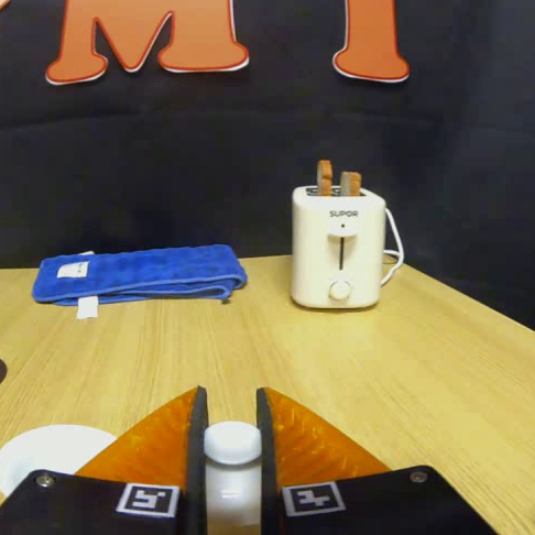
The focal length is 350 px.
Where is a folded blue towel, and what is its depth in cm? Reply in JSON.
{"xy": [142, 274], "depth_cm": 60.1}
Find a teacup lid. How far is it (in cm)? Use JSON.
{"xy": [232, 452], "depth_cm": 9.9}
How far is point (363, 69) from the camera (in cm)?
58.7
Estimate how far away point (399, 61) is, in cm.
57.2
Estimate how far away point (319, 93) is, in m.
0.61
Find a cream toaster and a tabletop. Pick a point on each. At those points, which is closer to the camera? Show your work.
Cream toaster: pixel (338, 249), depth ≈ 44.1 cm
Tabletop: pixel (454, 383), depth ≈ 25.2 cm
Depths: 25.2 < 44.1
Closer: tabletop
